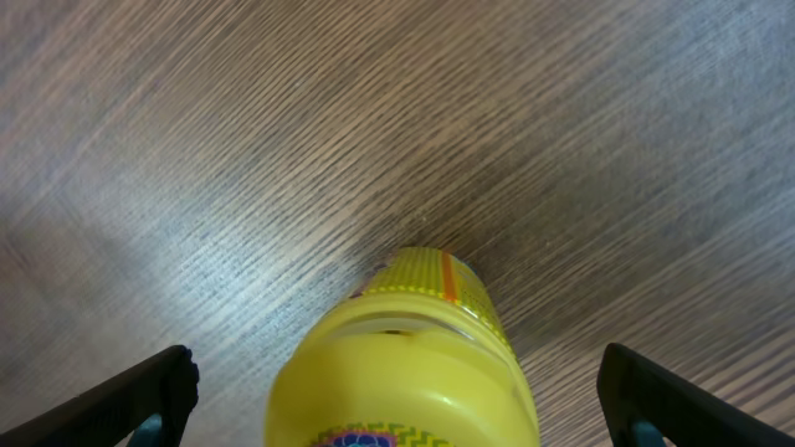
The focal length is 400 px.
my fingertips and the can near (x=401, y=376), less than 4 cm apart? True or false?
True.
